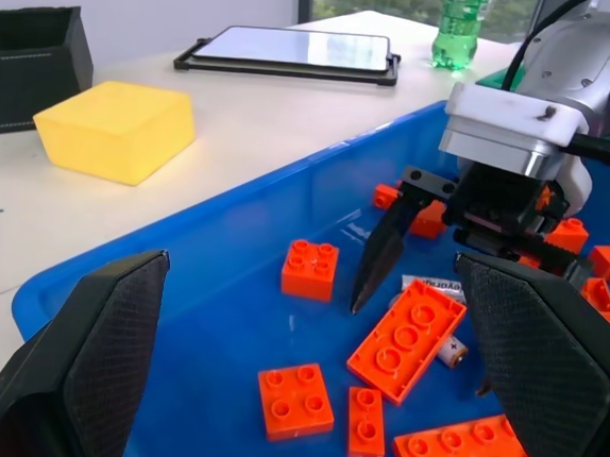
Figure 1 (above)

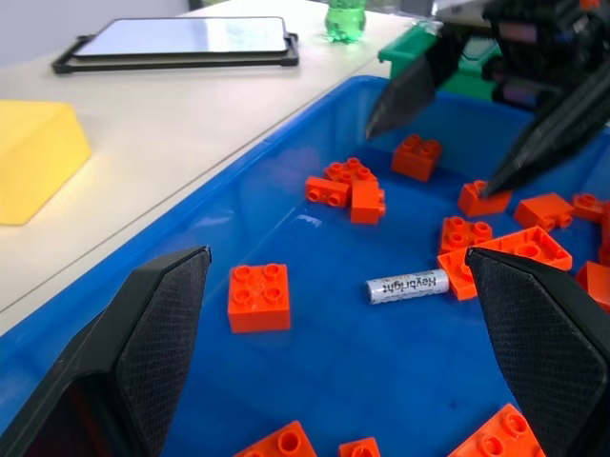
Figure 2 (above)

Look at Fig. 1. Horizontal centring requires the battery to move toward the left.
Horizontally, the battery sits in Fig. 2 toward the right.
